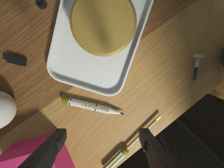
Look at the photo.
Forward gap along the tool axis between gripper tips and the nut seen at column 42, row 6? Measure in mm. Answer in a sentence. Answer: To be level with the nut seen at column 42, row 6, the gripper must still advance 105 mm.
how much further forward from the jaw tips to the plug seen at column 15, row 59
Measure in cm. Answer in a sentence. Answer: The plug seen at column 15, row 59 lies ahead of the gripper tips, along the gripper axis, by 10.5 cm.
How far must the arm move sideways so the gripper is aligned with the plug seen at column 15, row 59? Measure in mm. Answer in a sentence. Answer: Measured sideways from the fingers, the position of the plug seen at column 15, row 59 is 139 mm to the left.
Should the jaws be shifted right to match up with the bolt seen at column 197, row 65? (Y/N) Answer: Y
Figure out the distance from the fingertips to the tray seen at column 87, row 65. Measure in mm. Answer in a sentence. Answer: The distance separating the tray seen at column 87, row 65 from the fingertips is 121 mm.
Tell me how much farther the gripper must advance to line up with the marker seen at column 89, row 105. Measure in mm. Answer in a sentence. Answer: In the pointing direction, the distance still to close between the jaws and the marker seen at column 89, row 105 is 96 mm.
